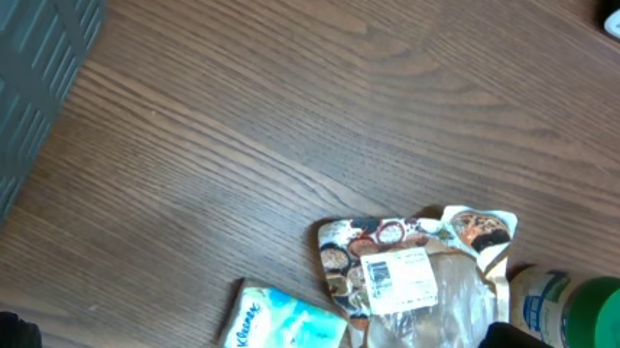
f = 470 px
To widen the gap between the glossy teal tissue pack @ (282, 334) and the green-lidded jar @ (606, 318) by nudging only the green-lidded jar @ (606, 318), which side of the green-lidded jar @ (606, 318) do you touch, right or left, in the camera's view?
left
Gust hitting the green-lidded jar @ (606, 318) on its centre-facing side: would it move left or right in the photo?
right
